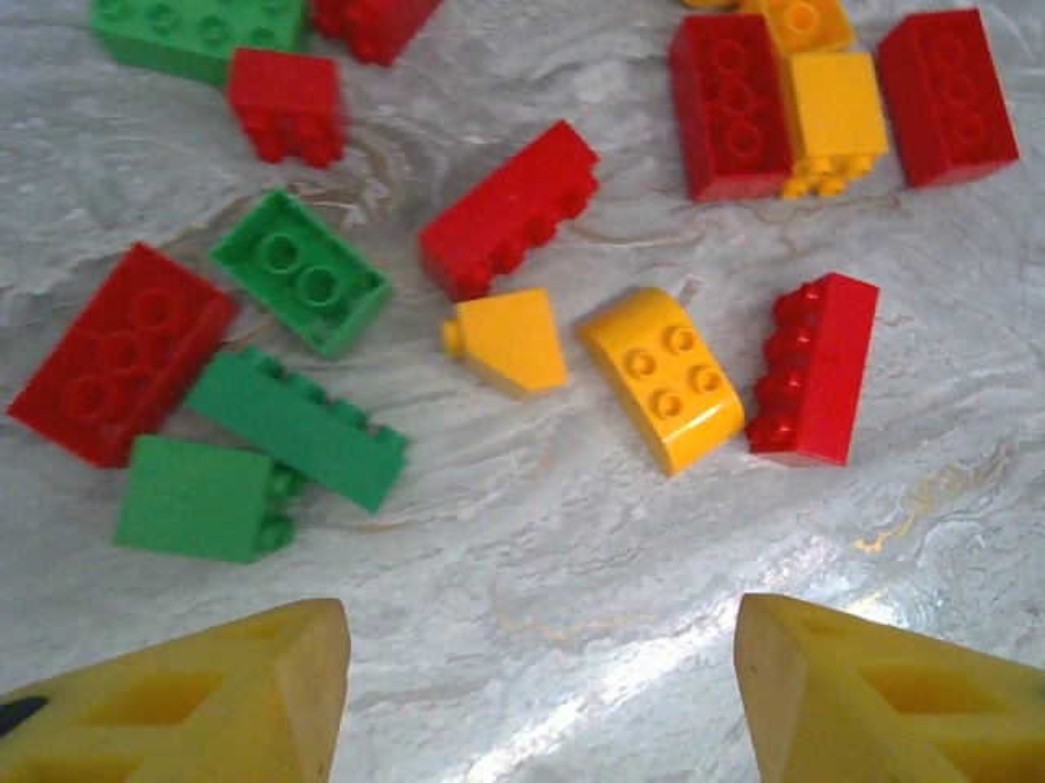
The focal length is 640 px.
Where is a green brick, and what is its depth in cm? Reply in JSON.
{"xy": [186, 39], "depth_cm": 21.0}
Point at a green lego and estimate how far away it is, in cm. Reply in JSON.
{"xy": [288, 260], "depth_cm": 21.0}
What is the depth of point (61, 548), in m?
0.202
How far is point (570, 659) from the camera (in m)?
0.219
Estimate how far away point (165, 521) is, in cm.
17.9
